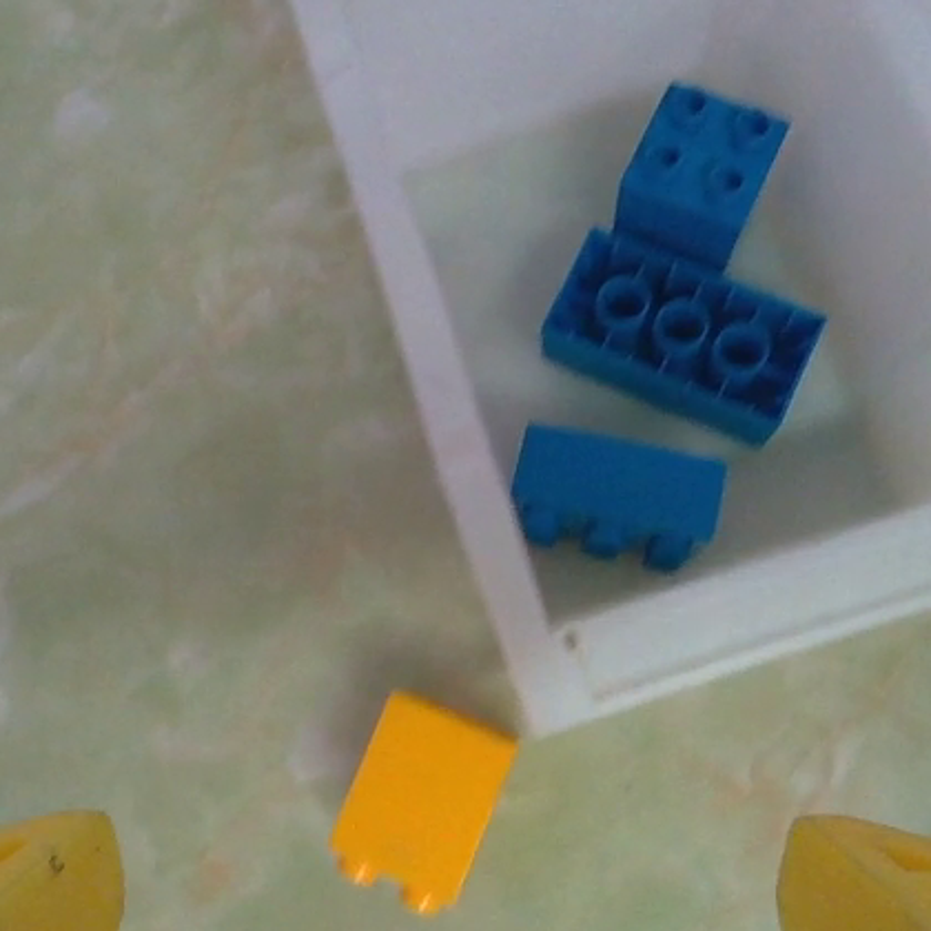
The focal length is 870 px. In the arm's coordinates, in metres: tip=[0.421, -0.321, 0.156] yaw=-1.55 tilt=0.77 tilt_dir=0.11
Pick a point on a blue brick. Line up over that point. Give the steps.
Blue brick: pixel (701, 160)
Going straight down, the gripper lands at: (491, 783)
Gap right in the image ≈ 0.052 m
Gap up in the image ≈ 0.148 m
Image right, in the arm's axes = (cos(yaw), sin(yaw)) = (cos(-1.55), sin(-1.55)) = (0.021, -1.000)
Image up, in the arm's axes = (-sin(yaw), cos(yaw)) = (1.000, 0.021)
Move = gap right · image right + gap up · image up = 0.052 · (0.021, -1.000) + 0.148 · (1.000, 0.021) = (0.149, -0.049) m
Goal = tip + move = (0.421, -0.321) + (0.149, -0.049) = (0.570, -0.370) m
Length of the move = √(0.149² + (-0.049)²) = 0.157 m
Lined up already (within 0.02 m)? 0.157 ≥ 0.02, so no
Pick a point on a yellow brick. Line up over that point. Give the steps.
Yellow brick: pixel (422, 799)
Going straight down, the gripper lands at: (491, 783)
Gap right in the image ≈ -0.015 m
Gap up in the image ≈ -0.004 m
Image right, in the arm's axes = (cos(yaw), sin(yaw)) = (cos(-1.55), sin(-1.55)) = (0.021, -1.000)
Image up, in the arm's axes = (-sin(yaw), cos(yaw)) = (1.000, 0.021)
Move = gap right · image right + gap up · image up = -0.015 · (0.021, -1.000) + (-0.004) · (1.000, 0.021) = (-0.004, 0.015) m
Goal = tip + move = (0.421, -0.321) + (-0.004, 0.015) = (0.417, -0.306) m
Length of the move = √((-0.004)² + 0.015²) = 0.016 m
Lined up already (within 0.02 m)? 0.016 < 0.02, so yes
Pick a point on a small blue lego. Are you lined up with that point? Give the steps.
Small blue lego: pixel (701, 344)
Going straight down, the gripper lands at: (491, 783)
Gap right in the image ≈ 0.053 m
Gap up in the image ≈ 0.107 m
Image right, in the arm's axes = (cos(yaw), sin(yaw)) = (cos(-1.55), sin(-1.55)) = (0.021, -1.000)
Image up, in the arm's axes = (-sin(yaw), cos(yaw)) = (1.000, 0.021)
Move = gap right · image right + gap up · image up = 0.053 · (0.021, -1.000) + 0.107 · (1.000, 0.021) = (0.108, -0.051) m
Goal = tip + move = (0.421, -0.321) + (0.108, -0.051) = (0.529, -0.372) m
Length of the move = √(0.108² + (-0.051)²) = 0.119 m
Lined up (within 0.02 m)? 0.119 ≥ 0.02, so no
